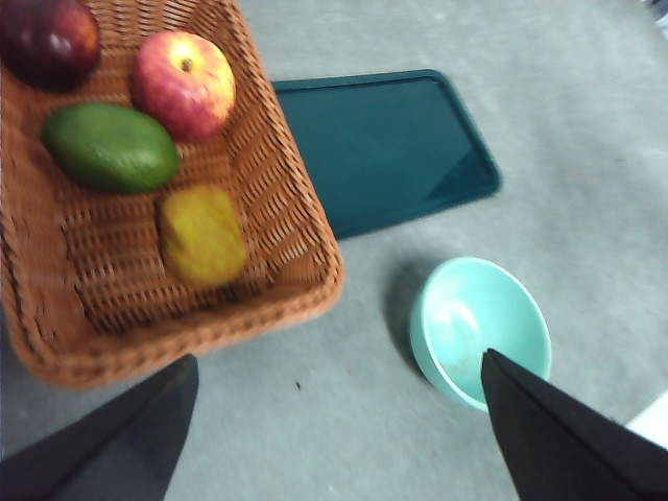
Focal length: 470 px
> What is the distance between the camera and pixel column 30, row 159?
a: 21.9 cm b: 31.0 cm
b: 31.0 cm
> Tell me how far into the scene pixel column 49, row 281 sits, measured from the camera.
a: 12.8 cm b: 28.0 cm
b: 28.0 cm
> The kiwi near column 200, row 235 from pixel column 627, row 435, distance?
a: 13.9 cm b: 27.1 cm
b: 27.1 cm
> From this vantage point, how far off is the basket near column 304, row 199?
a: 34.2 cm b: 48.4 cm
a: 34.2 cm
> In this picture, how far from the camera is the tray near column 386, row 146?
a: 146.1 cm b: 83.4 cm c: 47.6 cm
c: 47.6 cm
